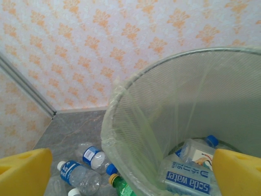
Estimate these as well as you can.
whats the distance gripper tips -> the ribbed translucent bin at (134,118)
205 mm

